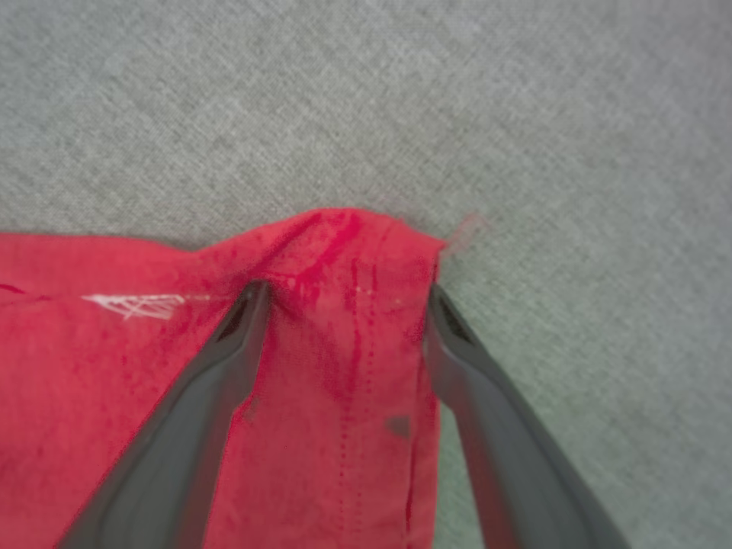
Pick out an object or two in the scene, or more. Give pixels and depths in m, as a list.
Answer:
- garment [4,367]: 0.082 m

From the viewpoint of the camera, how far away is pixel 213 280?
8.8 cm

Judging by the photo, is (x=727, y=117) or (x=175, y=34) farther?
(x=727, y=117)

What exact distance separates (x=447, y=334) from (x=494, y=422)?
22 millimetres

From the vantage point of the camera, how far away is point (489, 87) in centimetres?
9.4

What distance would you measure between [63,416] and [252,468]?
0.049m

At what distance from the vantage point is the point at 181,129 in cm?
8.2

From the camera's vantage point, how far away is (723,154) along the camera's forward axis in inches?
4.30

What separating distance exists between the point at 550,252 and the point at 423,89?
5.3cm

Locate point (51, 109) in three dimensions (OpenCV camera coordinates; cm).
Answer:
(-7.2, -3.8, 7.7)

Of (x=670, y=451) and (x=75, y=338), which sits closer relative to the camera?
(x=75, y=338)

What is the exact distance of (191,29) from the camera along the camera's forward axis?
80 mm

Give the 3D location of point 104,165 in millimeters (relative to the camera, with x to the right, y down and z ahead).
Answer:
(-60, -25, 80)

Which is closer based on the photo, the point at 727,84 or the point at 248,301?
the point at 248,301

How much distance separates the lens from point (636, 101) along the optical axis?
102 millimetres

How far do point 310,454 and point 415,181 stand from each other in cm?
7.5

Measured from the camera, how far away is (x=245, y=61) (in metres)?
0.083

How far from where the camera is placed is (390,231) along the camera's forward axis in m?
0.092
